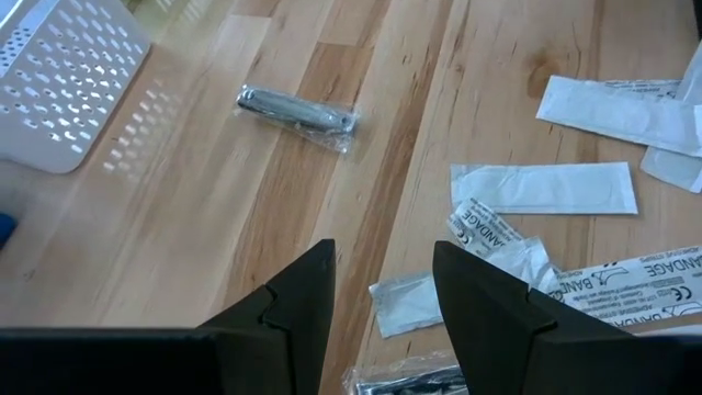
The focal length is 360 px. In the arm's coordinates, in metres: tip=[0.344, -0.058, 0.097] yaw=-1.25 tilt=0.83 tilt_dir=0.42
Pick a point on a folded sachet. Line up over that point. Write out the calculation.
Folded sachet: pixel (412, 302)
Going straight down, the gripper lands at: (391, 310)
Error right in the picture ≈ 0.011 m
Error up in the picture ≈ 0.003 m
Picture right, in the arm's axes = (cos(yaw), sin(yaw)) = (cos(-1.25), sin(-1.25)) = (0.315, -0.949)
Picture up, in the arm's axes = (-sin(yaw), cos(yaw)) = (0.949, 0.315)
Move = error right × picture right + error up × picture up = 0.011 × (0.315, -0.949) + 0.003 × (0.949, 0.315) = (0.006, -0.009) m
Goal = tip + move = (0.344, -0.058) + (0.006, -0.009) = (0.350, -0.067) m
Length of the move = √(0.006² + (-0.009)²) = 0.011 m
Lined up before moving (within 0.02 m)? 0.011 < 0.02, so yes
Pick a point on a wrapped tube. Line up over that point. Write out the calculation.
Wrapped tube: pixel (299, 110)
Going straight down, the gripper lands at: (391, 310)
Error right in the picture ≈ -0.051 m
Error up in the picture ≈ 0.119 m
Picture right, in the arm's axes = (cos(yaw), sin(yaw)) = (cos(-1.25), sin(-1.25)) = (0.315, -0.949)
Picture up, in the arm's axes = (-sin(yaw), cos(yaw)) = (0.949, 0.315)
Move = error right × picture right + error up × picture up = -0.051 × (0.315, -0.949) + 0.119 × (0.949, 0.315) = (0.097, 0.086) m
Goal = tip + move = (0.344, -0.058) + (0.097, 0.086) = (0.441, 0.028) m
Length of the move = √(0.097² + 0.086²) = 0.130 m
Lined up before moving (within 0.02 m)? 0.130 ≥ 0.02, so no
